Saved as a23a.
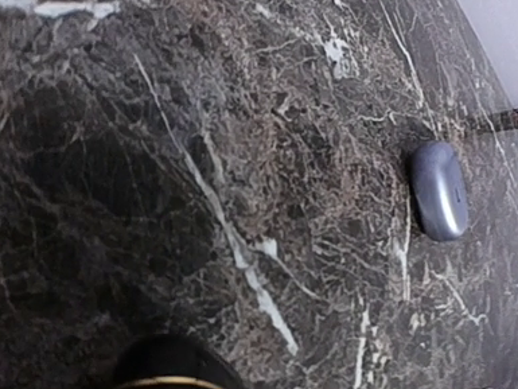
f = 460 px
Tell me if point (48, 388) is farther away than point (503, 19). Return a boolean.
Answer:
false
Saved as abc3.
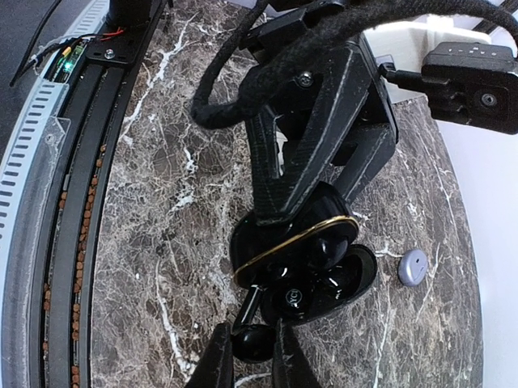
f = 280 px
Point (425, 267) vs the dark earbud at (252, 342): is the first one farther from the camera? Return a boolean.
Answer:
true
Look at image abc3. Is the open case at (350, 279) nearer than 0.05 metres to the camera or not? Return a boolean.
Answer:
false
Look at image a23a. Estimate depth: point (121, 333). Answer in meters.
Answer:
~0.110 metres
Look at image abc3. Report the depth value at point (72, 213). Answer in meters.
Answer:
~0.230 metres
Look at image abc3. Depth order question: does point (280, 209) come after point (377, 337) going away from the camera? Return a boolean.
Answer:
false
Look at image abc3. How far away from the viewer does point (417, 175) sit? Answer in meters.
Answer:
~0.472 metres
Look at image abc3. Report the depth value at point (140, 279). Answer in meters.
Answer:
~0.234 metres
